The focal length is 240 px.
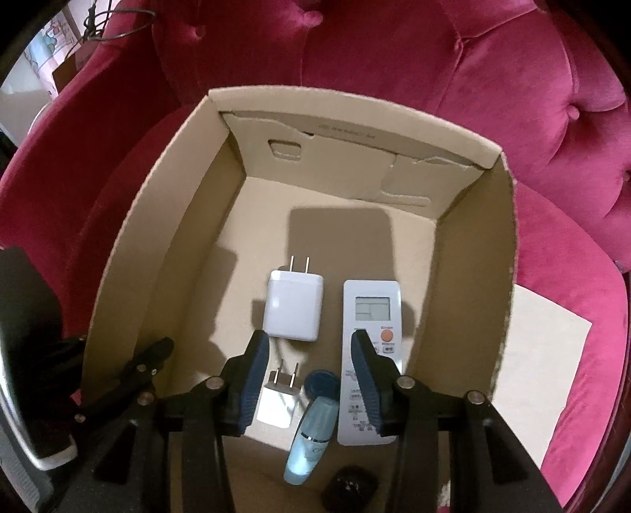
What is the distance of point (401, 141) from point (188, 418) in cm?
18.1

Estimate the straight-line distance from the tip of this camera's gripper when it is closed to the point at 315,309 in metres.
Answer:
0.047

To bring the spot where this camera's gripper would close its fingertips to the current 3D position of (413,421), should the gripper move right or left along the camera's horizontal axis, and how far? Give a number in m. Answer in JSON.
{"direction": "right", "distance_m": 0.029}

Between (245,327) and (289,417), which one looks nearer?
(289,417)

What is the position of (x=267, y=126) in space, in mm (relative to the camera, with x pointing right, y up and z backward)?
(-34, 113, -161)

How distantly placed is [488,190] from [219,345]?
24.3 centimetres

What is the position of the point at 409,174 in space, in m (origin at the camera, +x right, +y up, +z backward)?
(0.076, 0.076, -0.166)

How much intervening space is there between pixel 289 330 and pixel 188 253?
103mm

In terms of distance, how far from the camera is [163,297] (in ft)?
0.517

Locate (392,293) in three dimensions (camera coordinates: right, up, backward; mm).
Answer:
(65, -16, -185)

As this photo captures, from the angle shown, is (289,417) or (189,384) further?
(189,384)

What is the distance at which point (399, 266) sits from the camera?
20.4cm

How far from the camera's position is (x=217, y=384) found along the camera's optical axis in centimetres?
7.4

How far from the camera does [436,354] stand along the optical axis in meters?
0.151

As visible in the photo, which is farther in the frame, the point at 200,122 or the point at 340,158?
the point at 340,158

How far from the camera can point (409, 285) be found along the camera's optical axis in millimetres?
199

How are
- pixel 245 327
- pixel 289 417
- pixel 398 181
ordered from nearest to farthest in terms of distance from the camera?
pixel 289 417, pixel 398 181, pixel 245 327

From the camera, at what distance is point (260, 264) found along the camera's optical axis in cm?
21.5

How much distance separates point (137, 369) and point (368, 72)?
0.372 metres

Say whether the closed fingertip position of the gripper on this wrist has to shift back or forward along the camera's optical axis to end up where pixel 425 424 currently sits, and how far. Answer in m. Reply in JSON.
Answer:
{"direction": "back", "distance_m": 0.075}

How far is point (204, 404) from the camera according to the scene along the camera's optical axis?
0.063 meters

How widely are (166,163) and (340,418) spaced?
0.214 metres

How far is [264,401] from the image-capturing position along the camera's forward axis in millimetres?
161

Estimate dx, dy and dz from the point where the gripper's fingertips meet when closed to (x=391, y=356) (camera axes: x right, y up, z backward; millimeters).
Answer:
(59, -26, -38)

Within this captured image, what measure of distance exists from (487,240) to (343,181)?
0.131 metres

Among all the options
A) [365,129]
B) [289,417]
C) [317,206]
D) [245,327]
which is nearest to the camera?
[365,129]

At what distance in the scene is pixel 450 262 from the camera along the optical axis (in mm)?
169
